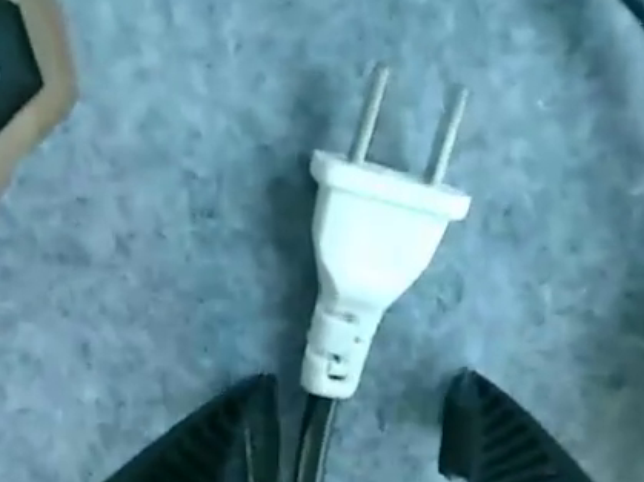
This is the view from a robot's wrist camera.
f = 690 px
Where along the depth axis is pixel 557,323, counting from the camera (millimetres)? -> approximately 116 mm
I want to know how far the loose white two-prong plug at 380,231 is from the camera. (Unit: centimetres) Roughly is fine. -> approximately 11 cm
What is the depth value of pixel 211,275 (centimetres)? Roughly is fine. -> approximately 11 cm
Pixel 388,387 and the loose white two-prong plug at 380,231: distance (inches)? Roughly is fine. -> approximately 1 in
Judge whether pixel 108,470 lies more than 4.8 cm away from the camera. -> yes
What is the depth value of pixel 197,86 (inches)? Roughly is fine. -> approximately 4 in
